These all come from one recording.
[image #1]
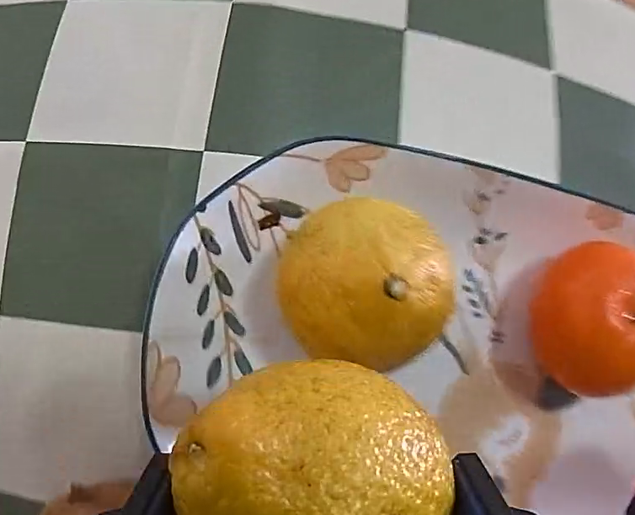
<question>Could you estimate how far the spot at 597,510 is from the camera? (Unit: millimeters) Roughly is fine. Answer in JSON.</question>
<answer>{"estimate_mm": 191}</answer>
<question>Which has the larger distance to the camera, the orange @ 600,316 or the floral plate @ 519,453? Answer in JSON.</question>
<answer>{"estimate": "floral plate"}</answer>
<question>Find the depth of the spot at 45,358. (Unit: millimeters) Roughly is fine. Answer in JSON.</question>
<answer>{"estimate_mm": 182}</answer>
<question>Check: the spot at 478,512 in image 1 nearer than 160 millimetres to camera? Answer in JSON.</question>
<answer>{"estimate": true}</answer>
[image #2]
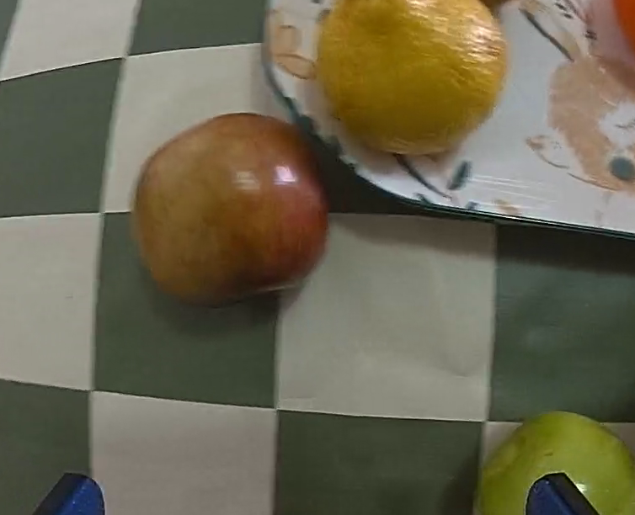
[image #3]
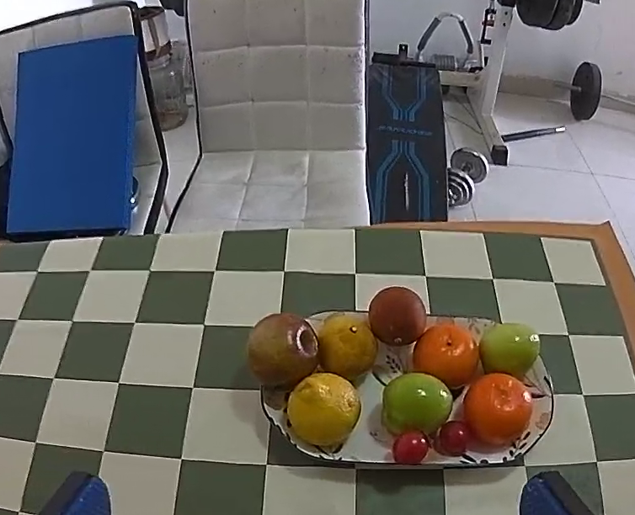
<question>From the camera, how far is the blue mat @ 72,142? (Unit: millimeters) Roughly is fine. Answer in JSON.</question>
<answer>{"estimate_mm": 1001}</answer>
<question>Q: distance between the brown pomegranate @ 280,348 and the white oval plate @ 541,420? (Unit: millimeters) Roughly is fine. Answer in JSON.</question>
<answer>{"estimate_mm": 248}</answer>
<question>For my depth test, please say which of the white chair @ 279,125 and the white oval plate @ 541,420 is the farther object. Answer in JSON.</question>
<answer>{"estimate": "white chair"}</answer>
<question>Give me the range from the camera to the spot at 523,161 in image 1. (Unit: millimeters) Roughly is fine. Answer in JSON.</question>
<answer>{"estimate_mm": 222}</answer>
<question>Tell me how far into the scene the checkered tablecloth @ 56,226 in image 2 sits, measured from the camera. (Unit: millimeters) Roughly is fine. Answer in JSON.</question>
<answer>{"estimate_mm": 206}</answer>
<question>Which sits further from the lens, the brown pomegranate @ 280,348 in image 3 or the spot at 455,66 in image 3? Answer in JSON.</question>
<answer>{"estimate": "spot at 455,66 in image 3"}</answer>
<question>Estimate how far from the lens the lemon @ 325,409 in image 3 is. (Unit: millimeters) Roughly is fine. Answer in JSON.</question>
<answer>{"estimate_mm": 397}</answer>
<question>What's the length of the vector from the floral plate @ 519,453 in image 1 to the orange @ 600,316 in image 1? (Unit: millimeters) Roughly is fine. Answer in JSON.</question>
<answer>{"estimate_mm": 72}</answer>
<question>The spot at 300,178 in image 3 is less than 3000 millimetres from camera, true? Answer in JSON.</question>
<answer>{"estimate": true}</answer>
